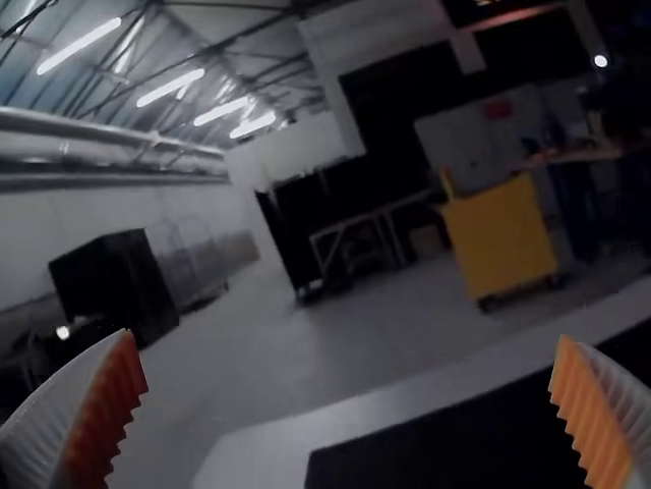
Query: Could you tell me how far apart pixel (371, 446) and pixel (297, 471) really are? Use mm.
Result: Approx. 135 mm.
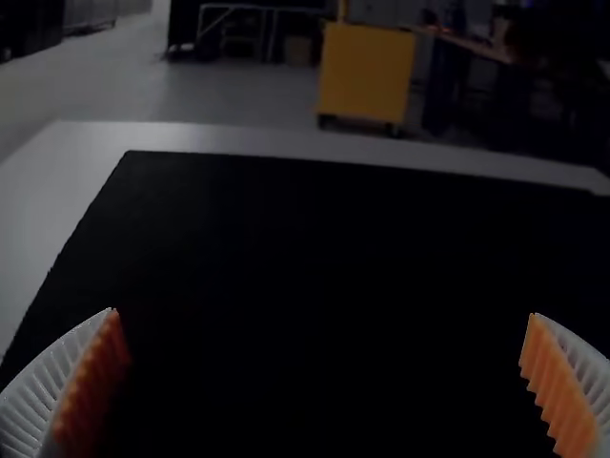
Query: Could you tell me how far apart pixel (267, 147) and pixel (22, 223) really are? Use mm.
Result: Approx. 501 mm.
